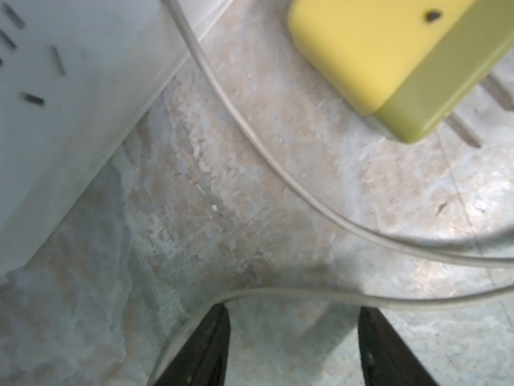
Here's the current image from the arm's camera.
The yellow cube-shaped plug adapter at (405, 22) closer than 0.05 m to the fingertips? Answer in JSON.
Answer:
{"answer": false}
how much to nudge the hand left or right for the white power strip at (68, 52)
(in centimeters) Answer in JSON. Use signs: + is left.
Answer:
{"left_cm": 6.3}
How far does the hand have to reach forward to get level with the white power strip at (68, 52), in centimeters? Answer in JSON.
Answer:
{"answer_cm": 1.4}
